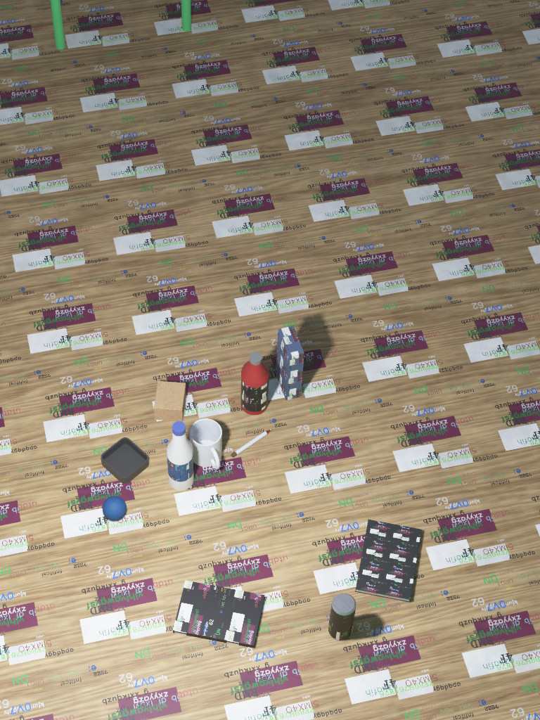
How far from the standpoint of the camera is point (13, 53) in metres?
4.309

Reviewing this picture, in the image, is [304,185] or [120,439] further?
[304,185]

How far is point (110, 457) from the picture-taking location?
3510 mm

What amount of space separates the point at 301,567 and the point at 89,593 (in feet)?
1.586

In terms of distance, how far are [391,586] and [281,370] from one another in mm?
608

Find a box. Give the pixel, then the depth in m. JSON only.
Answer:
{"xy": [290, 363], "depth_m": 3.495}

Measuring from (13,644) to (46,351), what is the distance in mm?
794

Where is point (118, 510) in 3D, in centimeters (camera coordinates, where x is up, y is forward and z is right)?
(-34.7, 337.5, -34.9)

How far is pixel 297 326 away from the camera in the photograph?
12.324ft

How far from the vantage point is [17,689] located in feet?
10.390

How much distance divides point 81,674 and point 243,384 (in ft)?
2.573

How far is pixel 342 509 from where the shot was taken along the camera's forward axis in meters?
3.448

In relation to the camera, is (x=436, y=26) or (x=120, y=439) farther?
(x=436, y=26)

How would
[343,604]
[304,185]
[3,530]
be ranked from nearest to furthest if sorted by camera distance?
[343,604] → [3,530] → [304,185]

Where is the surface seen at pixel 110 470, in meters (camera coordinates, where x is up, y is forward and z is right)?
(-0.263, 3.480, -0.380)

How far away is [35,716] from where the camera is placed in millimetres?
3132

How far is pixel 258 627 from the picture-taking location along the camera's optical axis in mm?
3266

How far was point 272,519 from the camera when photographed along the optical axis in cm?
342.7

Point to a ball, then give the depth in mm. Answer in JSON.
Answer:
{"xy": [114, 508], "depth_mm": 3372}
